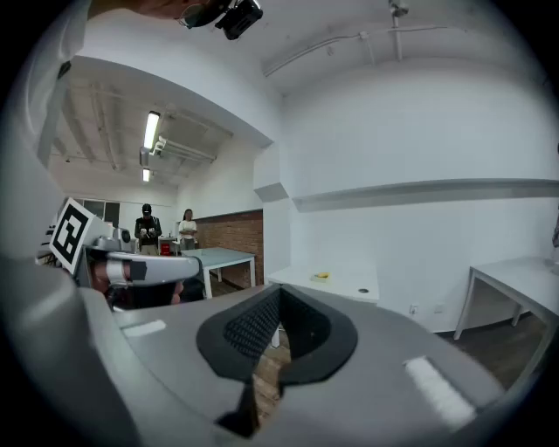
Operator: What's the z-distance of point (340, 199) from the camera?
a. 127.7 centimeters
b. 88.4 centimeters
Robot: a.
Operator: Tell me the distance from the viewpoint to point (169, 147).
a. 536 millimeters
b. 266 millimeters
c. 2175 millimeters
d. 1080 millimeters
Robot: c.
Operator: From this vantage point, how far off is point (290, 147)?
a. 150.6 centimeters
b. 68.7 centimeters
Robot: a.
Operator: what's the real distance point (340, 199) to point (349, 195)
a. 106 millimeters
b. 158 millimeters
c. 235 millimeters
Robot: a.
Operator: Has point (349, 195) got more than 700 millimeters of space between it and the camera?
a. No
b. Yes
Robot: b.
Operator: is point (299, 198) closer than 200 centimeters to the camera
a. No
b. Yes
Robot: b.
